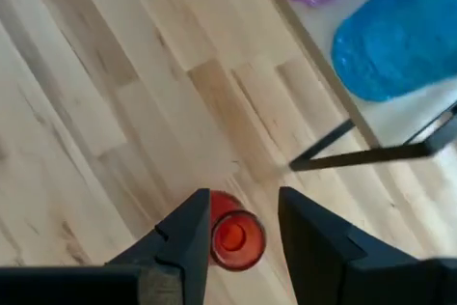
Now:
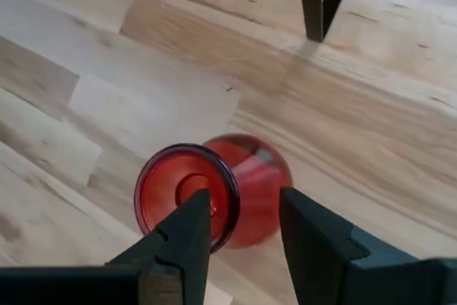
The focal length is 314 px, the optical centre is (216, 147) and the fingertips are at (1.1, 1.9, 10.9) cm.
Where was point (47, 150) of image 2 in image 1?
[76, 109]
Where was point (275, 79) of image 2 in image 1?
[261, 174]
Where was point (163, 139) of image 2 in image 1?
[175, 161]
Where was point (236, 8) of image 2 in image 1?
[265, 118]
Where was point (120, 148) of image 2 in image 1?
[141, 148]
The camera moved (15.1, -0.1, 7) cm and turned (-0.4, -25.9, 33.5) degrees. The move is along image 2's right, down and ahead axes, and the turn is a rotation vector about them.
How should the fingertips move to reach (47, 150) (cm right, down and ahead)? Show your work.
Same point in image 1: (76, 109)
Lens distortion: small
With the camera's turn undone = (76, 109) rotated by (0.4, 25.9, -33.5) degrees = (221, 148)
Parallax in x = 221 − 47 = 174 px
Pixels from centre = 221 − 216 = 5 px
Depth = (focal length × move right − pixels from centre × move ahead) ÷ parallax = (314 × 15.1 − 5 × 7) ÷ 174 = (4741.4 − 35) ÷ 174 = 4706.4 ÷ 174 = 27.0 cm
Right of the camera ≈ -14.7 cm
Down from the camera ≈ 0.3 cm
From the fingertips = (right, down, depth) − fingertips = (-14.7, 0.3, 27.0) − (1.1, 1.9, 10.9) = (-15.8, -1.6, 16.1) cm
Is that point where the fingertips would close? no
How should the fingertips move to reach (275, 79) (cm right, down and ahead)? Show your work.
Same point in image 1: (261, 174)
Lens distortion: small
With the camera's turn undone = (261, 174) rotated by (0.4, 25.9, -33.5) degrees = (428, 95)
Parallax in x = 428 − 275 = 153 px
Pixels from centre = 428 − 216 = 212 px
Depth = (focal length × move right − pixels from centre × move ahead) ÷ parallax = (314 × 15.1 − 212 × 7) ÷ 153 = (4741.4 − 1484) ÷ 153 = 3257.4 ÷ 153 = 21.3 cm
Right of the camera = (x − centre x) × depth ÷ focal length = (275 − 216) × 21.3 ÷ 314 = 4.0 cm
Down from the camera = (y − centre y) × depth ÷ focal length = (79 − 147) × 21.3 ÷ 314 = -4.6 cm
From the fingertips = (right, down, depth) − fingertips = (4.0, -4.6, 21.3) − (1.1, 1.9, 10.9) = (2.9, -6.5, 10.4) cm
Is that point where the fingertips would close? no
